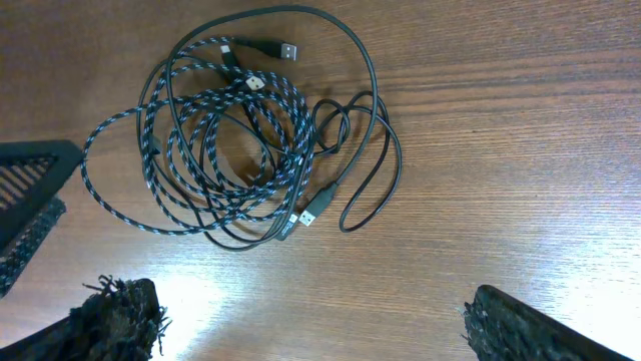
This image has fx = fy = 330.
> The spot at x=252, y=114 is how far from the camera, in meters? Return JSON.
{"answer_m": 0.303}
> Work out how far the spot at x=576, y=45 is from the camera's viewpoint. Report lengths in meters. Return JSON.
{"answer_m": 0.224}
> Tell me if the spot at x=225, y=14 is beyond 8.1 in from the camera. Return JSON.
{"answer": true}
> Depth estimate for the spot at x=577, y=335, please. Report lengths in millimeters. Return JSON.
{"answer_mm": 64}
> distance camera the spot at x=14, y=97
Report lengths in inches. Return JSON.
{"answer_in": 16.1}
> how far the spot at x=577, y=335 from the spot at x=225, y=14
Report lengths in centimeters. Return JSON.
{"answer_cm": 33.2}
